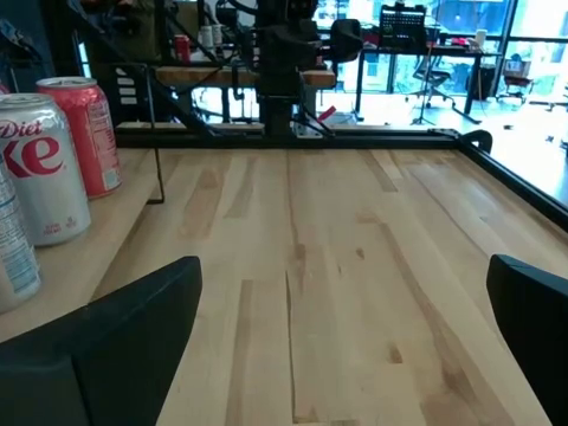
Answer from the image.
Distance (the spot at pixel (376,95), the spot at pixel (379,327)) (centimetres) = 407.2
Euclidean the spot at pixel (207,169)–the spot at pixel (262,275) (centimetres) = 31.9
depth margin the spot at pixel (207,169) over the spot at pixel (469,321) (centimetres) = 33.2
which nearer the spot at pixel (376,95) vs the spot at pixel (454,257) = spot at pixel (454,257)
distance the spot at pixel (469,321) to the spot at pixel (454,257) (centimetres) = 10.4
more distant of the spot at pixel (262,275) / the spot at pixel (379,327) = spot at pixel (262,275)
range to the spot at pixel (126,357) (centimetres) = 7.4
